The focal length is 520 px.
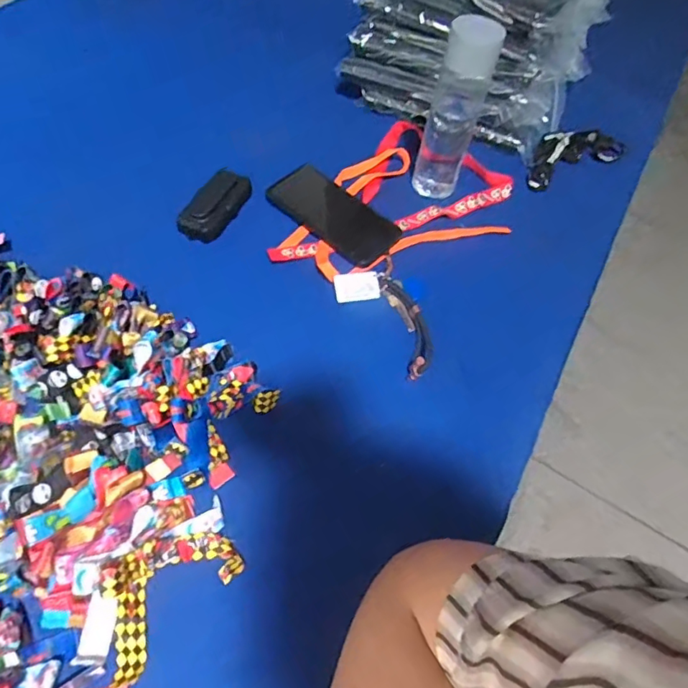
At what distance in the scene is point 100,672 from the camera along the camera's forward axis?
0.36m

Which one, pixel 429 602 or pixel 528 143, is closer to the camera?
pixel 429 602

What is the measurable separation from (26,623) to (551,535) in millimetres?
1111

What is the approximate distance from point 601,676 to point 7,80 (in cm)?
100.7

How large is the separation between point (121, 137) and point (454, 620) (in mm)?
780

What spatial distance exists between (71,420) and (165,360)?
9.4 cm

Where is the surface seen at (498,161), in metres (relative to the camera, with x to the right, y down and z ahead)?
(0.211, -0.249, 0.710)

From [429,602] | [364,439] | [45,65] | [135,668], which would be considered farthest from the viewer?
[45,65]

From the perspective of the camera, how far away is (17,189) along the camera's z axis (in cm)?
73.1

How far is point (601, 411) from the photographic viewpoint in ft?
4.67

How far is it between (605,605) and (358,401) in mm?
314

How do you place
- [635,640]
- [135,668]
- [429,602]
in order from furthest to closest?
[135,668]
[429,602]
[635,640]

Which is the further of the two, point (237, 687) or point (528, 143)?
point (528, 143)

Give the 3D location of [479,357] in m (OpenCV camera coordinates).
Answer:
(0.145, 0.014, 0.558)

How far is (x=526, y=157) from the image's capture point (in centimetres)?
73.9

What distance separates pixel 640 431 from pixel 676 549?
11.97 inches

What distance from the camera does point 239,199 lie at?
633 mm

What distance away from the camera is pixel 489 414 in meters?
0.52

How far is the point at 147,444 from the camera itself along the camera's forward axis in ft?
1.50

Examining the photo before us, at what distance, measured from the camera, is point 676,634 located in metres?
0.19

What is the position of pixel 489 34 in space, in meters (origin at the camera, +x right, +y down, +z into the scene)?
(0.145, -0.308, 0.517)

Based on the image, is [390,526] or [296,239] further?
[296,239]

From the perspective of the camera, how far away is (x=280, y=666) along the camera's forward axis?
0.42 meters
